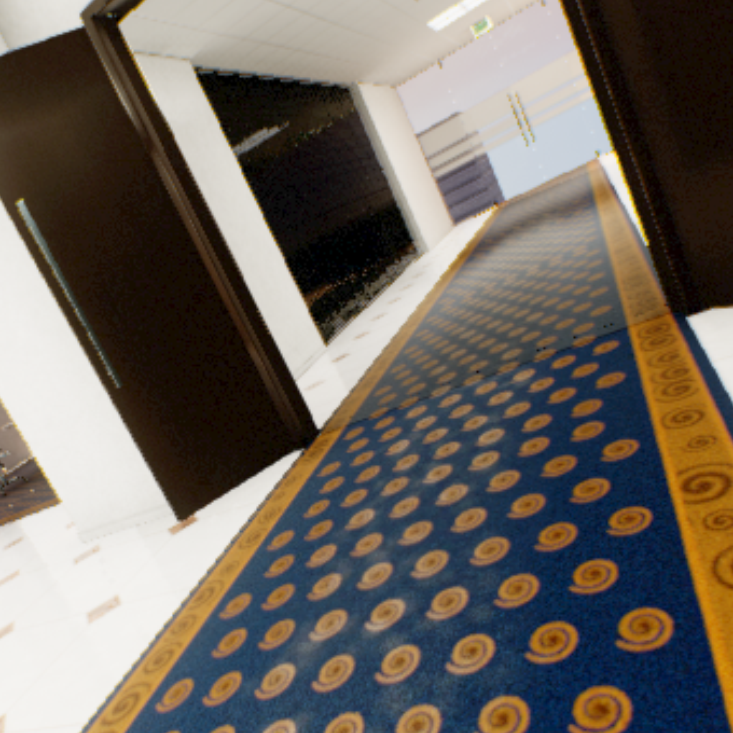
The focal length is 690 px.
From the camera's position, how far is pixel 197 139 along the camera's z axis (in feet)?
20.2

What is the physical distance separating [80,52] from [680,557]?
3435 mm

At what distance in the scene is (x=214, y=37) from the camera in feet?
21.0

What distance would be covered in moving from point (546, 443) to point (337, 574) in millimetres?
888

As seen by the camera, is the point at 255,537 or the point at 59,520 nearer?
the point at 255,537

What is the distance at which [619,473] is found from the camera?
214 cm

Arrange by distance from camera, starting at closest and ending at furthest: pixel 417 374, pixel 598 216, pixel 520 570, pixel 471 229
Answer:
1. pixel 520 570
2. pixel 417 374
3. pixel 598 216
4. pixel 471 229

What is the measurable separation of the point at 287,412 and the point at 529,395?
4.44 feet

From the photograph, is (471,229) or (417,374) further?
(471,229)

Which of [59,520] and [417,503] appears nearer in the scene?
[417,503]

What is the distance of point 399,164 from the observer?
42.4 feet

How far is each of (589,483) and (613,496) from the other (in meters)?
0.13

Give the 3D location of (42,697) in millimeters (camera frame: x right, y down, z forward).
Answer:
(-1167, 1198, 2223)

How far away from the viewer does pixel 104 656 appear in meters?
2.34

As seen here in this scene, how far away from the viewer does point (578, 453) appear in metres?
2.37

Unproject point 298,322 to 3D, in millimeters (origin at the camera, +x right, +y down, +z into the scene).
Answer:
(-693, -394, 6725)

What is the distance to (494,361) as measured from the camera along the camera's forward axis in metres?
3.89

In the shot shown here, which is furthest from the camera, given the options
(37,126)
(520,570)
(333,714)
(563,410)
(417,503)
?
(37,126)

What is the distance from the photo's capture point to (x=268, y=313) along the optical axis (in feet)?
20.4

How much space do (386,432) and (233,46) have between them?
5.02 m

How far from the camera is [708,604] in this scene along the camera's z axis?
146cm

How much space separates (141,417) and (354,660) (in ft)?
7.03

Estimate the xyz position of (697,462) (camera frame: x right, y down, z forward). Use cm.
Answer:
(87, 28, 202)
